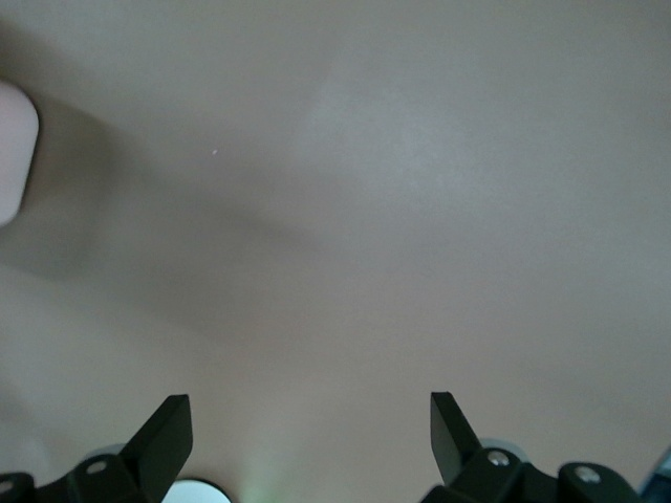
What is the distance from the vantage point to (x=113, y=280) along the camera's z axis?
592mm

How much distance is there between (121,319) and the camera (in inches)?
23.92

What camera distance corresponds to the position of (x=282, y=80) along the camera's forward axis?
1.709 ft

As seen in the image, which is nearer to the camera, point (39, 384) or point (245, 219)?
point (245, 219)

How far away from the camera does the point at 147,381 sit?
25.01 inches

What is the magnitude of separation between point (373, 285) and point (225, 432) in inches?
13.65

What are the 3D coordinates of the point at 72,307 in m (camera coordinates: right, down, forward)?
(-0.398, 0.082, 0.603)

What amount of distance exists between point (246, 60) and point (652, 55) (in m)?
0.516

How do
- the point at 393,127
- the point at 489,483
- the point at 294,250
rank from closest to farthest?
1. the point at 489,483
2. the point at 393,127
3. the point at 294,250

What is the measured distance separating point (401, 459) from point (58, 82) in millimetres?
750

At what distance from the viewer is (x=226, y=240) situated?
1.890ft

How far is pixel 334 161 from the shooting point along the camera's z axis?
54.8cm

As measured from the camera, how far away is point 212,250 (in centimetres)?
58.0

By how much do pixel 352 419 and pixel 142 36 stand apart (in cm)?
62.4

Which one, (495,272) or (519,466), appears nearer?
(519,466)

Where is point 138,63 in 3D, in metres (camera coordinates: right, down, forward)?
(-0.256, -0.244, 0.516)

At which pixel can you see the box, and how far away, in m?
[14,146], 0.489 m

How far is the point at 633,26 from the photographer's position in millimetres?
503
